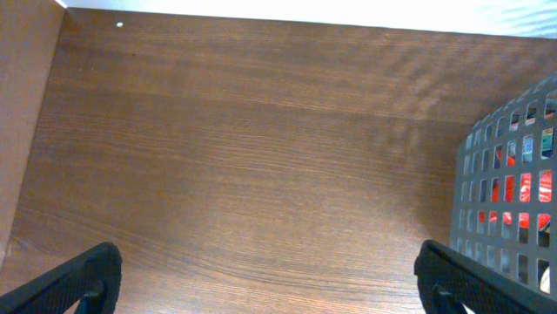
Point <85, 124> to point <267, 134>, how far, in mm?
Answer: 310 millimetres
Point <13, 187> to point <70, 111>, how far, in mm?
Answer: 150 millimetres
Point <325, 25> to point <147, 291>, how far, in mm?
Answer: 502 millimetres
Need depth of point <444, 125> from the camera. Give it in mm.
Answer: 426 millimetres
From where this photo was taken, how far away is point <13, 187>, in mm?
Answer: 454 millimetres
Give me the depth of point <147, 291>. Give it in mm.
Answer: 422 millimetres
Distance of point <325, 25> from the lens, in mm?
Answer: 465 millimetres
